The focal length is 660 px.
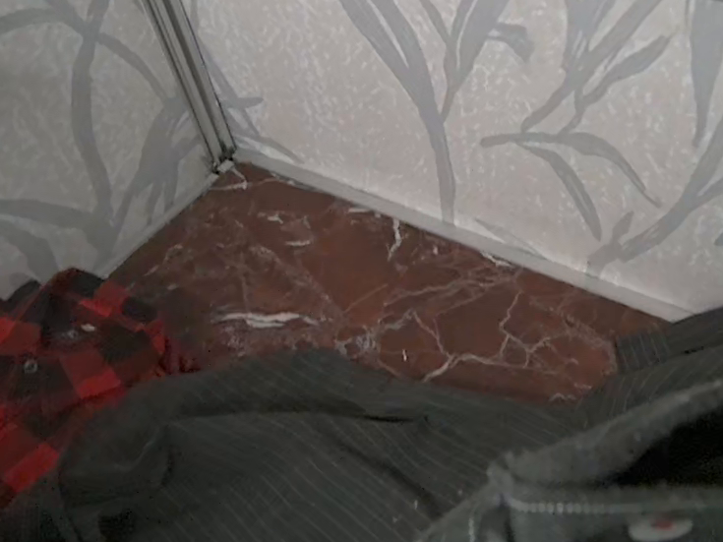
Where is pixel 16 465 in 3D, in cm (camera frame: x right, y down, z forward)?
(-28.6, 14.9, 70.0)

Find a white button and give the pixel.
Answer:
[657,525]

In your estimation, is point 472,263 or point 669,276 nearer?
point 669,276

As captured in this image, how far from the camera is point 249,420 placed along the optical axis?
2.214ft

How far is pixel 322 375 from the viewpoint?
75.5 centimetres

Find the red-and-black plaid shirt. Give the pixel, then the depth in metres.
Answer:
(28,380), 0.745 metres

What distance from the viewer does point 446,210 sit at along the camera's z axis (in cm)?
86.7

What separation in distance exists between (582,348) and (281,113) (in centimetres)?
51.0

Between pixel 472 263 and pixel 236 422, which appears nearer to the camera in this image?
pixel 236 422

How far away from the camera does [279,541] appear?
64.4cm

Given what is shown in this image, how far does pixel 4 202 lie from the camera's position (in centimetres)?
88.4

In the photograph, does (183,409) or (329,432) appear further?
(183,409)

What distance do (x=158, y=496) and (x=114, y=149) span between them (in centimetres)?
45.6

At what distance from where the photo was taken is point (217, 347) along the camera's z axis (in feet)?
2.67

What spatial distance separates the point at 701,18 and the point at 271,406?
0.54 m

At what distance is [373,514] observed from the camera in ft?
2.07

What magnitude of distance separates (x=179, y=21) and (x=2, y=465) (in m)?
0.52

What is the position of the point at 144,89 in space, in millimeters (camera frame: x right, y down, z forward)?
(-279, -234, 957)

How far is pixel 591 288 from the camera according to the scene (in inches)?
29.28
